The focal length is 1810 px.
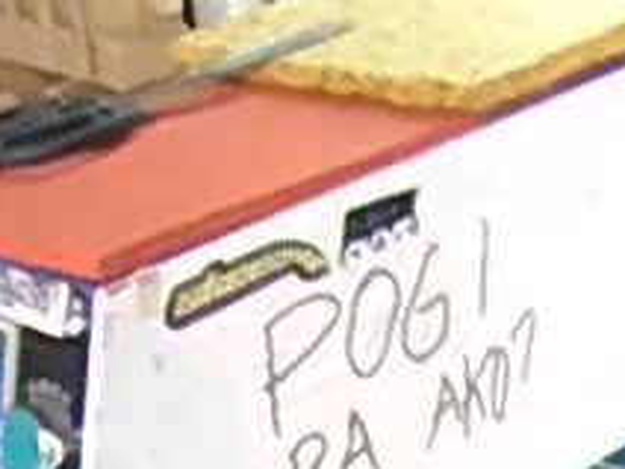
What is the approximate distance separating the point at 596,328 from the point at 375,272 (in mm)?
138

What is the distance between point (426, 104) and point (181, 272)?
15.1 cm

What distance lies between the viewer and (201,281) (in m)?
0.575

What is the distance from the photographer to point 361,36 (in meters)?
0.772

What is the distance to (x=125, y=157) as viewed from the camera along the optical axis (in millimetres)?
681

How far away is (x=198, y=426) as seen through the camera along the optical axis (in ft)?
1.920

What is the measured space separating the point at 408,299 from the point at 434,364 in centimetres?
3.3

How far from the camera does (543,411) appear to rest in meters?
0.718

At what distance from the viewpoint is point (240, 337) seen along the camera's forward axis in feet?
1.938

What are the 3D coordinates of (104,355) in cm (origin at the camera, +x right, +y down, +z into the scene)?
(-6.4, 3.7, 55.3)

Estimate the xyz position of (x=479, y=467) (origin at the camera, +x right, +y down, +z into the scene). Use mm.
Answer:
(65, 90, 699)

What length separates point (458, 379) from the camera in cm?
68.1

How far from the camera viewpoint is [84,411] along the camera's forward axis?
1.827 feet

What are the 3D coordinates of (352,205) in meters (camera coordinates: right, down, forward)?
(0.014, -0.010, 0.623)

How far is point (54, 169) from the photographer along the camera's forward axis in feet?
2.175

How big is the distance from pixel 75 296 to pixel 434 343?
164 millimetres
